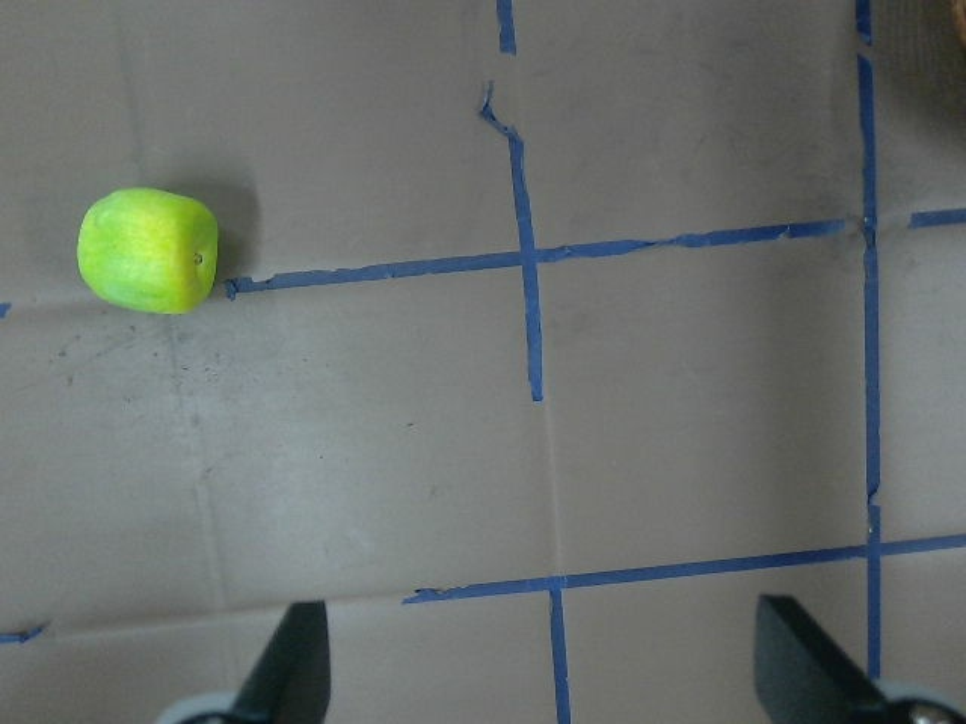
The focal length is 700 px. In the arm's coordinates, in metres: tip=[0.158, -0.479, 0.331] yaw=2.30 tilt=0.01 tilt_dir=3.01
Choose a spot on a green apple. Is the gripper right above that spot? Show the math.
Green apple: at (148, 240)
Where the gripper would land: (500, 403)
Gap right in the image ≈ -0.206 m
Gap up in the image ≈ 0.110 m
Image right, in the arm's axes = (cos(yaw), sin(yaw)) = (cos(2.30), sin(2.30)) = (-0.666, 0.746)
Image up, in the arm's axes = (-sin(yaw), cos(yaw)) = (-0.746, -0.666)
Move = gap right × image right + gap up × image up = -0.206 × (-0.666, 0.746) + 0.110 × (-0.746, -0.666) = (0.055, -0.227) m
Goal = tip + move = (0.158, -0.479) + (0.055, -0.227) = (0.213, -0.706) m
Length of the move = √(0.055² + (-0.227)²) = 0.234 m
Lined up (within 0.02 m)? 0.234 ≥ 0.02, so no
